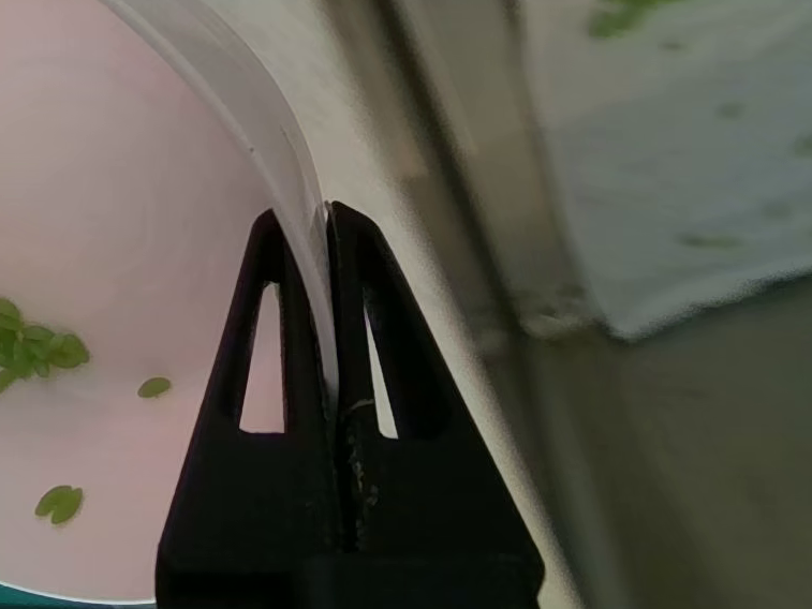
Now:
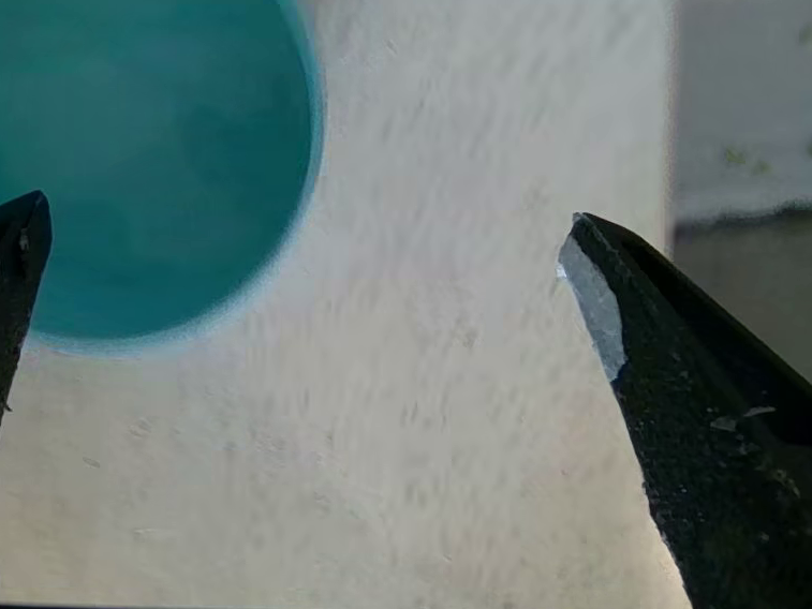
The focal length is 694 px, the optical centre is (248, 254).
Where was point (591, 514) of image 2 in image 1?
out of view
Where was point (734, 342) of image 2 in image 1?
on the gripper
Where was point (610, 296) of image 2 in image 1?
on the gripper
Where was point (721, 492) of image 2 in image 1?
on the gripper
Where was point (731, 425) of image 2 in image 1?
on the gripper
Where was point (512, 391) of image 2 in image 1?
out of view
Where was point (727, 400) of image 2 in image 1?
on the gripper
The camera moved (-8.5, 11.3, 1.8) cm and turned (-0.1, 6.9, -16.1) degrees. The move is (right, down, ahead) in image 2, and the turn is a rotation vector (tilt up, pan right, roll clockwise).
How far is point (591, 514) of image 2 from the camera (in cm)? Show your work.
Same point in image 1: out of view, so can't triangulate
Depth ≈ 22.6 cm
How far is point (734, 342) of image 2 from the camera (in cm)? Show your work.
Same point in image 1: it moves with the camera, so can't triangulate
Depth ≈ 8.5 cm
